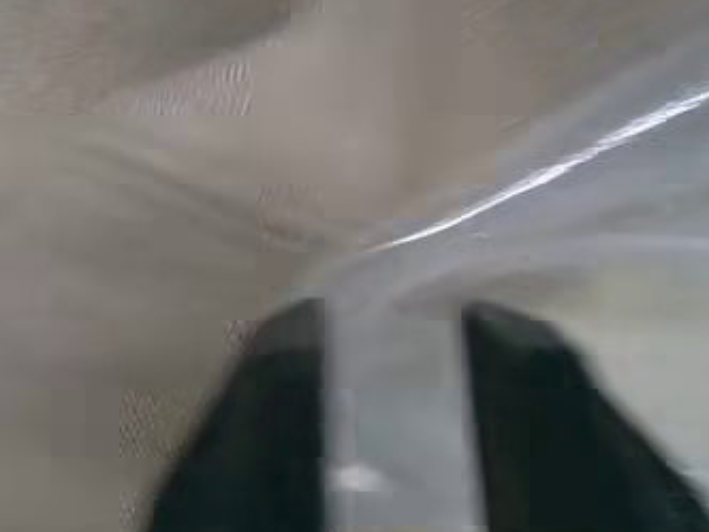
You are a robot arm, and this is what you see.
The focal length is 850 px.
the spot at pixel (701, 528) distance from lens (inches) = 2.7
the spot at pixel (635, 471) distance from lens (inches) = 2.8
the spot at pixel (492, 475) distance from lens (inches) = 3.1
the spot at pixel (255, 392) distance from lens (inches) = 3.0
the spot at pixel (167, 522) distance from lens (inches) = 2.6
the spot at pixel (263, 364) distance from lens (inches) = 3.2
